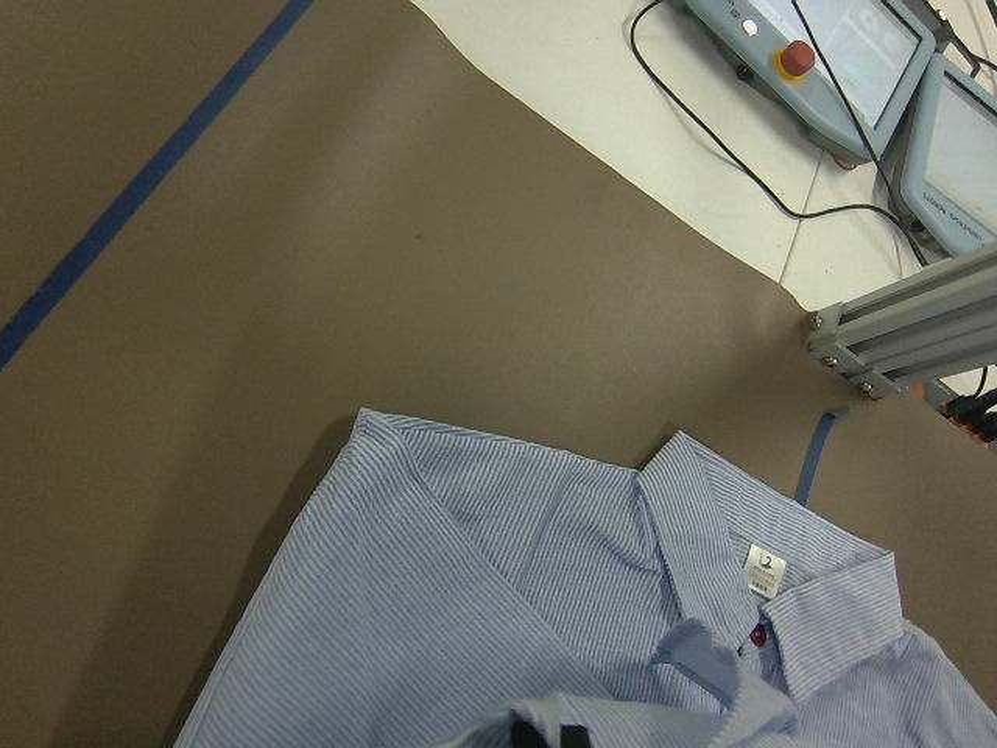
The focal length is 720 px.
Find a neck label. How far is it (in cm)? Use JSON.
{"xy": [762, 566], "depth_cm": 42.0}
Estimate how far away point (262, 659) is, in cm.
29.9
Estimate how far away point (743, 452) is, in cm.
43.9
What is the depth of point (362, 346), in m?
0.360
